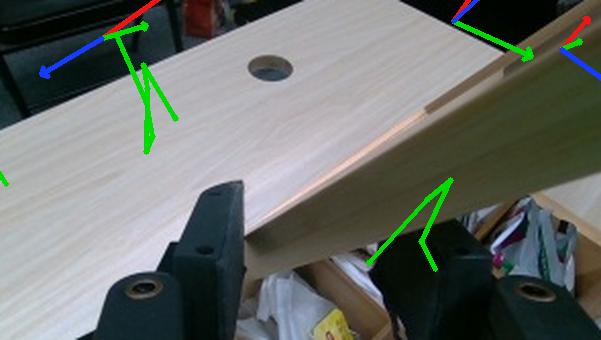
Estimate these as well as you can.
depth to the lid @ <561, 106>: 0.046 m.
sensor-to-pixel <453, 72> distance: 0.521 m.
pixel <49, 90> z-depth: 1.362 m.
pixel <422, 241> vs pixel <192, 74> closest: Pixel <422, 241>.
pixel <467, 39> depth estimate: 0.573 m.
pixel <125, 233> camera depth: 0.331 m.
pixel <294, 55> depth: 0.515 m.
